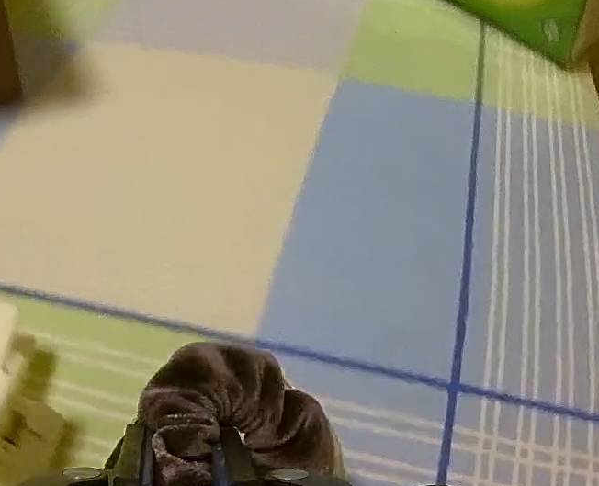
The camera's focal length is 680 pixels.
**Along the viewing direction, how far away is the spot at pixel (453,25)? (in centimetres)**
40.8 centimetres

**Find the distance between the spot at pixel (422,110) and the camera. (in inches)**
13.6 inches

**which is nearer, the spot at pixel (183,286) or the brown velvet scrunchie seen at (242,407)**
The brown velvet scrunchie seen at (242,407)

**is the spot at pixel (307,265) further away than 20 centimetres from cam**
Yes

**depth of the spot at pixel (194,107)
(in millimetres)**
333 millimetres

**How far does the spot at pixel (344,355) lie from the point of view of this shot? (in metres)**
0.247 metres

